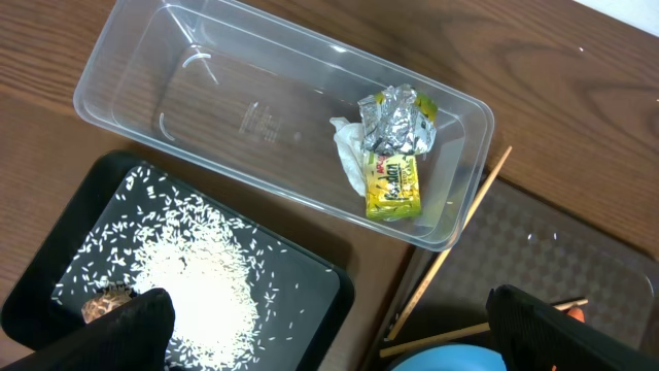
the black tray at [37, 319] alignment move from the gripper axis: Left by 27.8 cm, then down by 17.9 cm.
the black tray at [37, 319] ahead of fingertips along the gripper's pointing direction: 15.4 cm.
